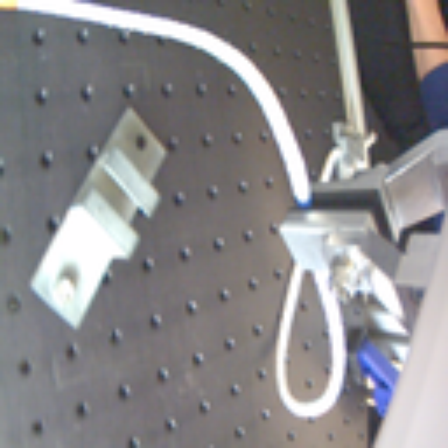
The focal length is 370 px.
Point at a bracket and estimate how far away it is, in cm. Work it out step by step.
Position in the image: (96, 218)
Endpoints: (75, 203), (137, 237)
Span in the image = √((137 - 75)² + (237 - 203)²) = 71 px
True span ≈ 3.2 cm
Distance from the camera = focal length × true span / span in the image = 370 × 3.2 / 71 = 16.7 cm
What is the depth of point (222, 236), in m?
0.244
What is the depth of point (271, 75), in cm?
27.7
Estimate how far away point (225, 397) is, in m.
0.243
